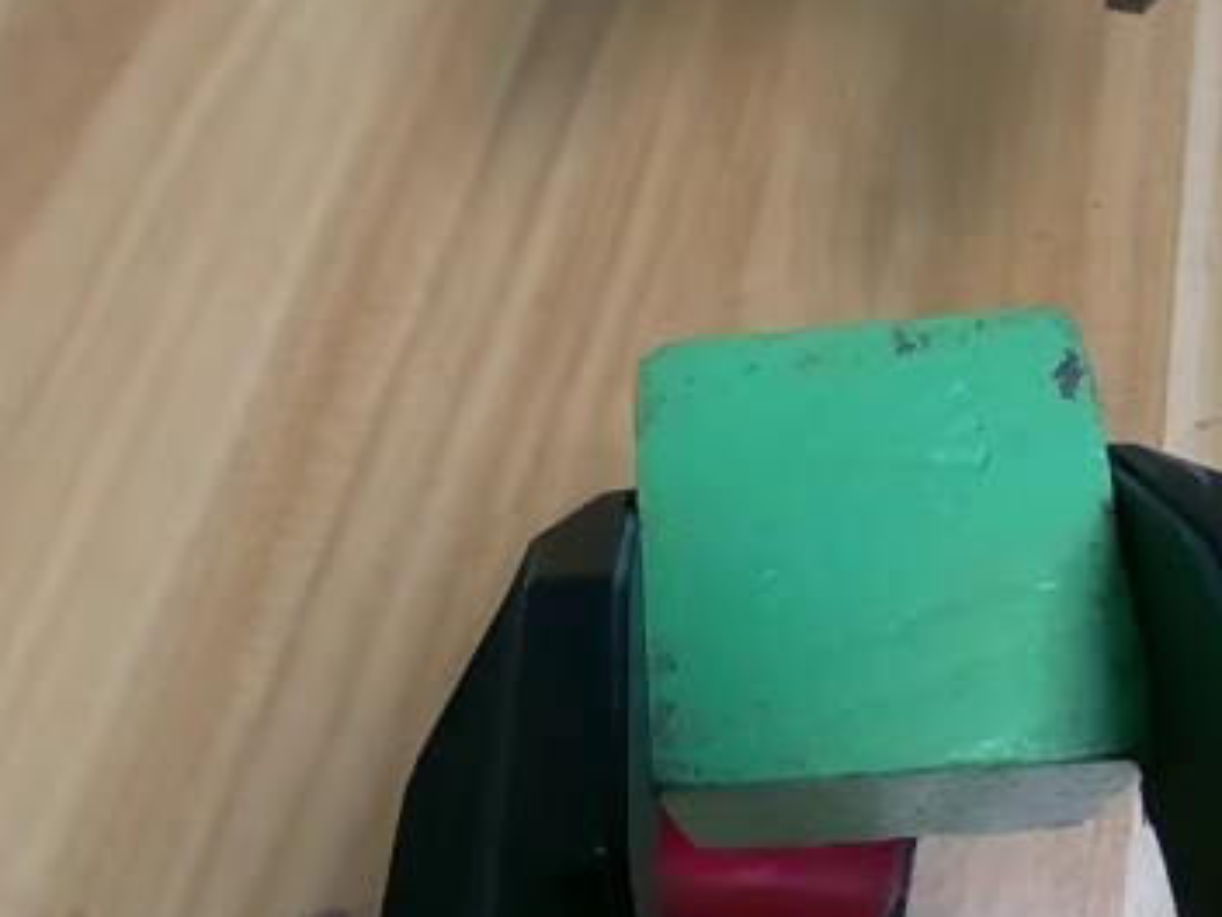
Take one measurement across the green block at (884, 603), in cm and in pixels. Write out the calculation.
Actual span ≈ 4.9 cm
Endpoints: (862, 326), (903, 838)
Span in pixels = √((903 − 862)² + (838 − 326)²) = 514 px
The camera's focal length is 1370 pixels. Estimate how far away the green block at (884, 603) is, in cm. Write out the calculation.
Distance from the camera = focal length × actual span ÷ span in pixels = 1370 × 4.9 ÷ 514 = 13.1 cm
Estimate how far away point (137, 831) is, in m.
0.22
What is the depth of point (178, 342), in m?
0.26
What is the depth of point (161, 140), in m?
0.28
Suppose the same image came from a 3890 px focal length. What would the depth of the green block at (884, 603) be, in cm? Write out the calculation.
Distance from the camera = focal length × actual span ÷ span in pixels = 3890 × 4.9 ÷ 514 = 37.1 cm
